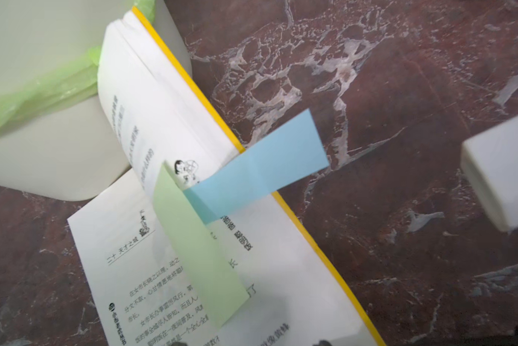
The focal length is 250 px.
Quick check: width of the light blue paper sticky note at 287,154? About 19 mm, judging by the image.
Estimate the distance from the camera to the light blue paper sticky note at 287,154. The camera is 92 mm from the light blue paper sticky note at 287,154.
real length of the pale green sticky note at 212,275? Probably 78 mm.
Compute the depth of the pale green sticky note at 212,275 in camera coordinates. Maybe 129 mm.
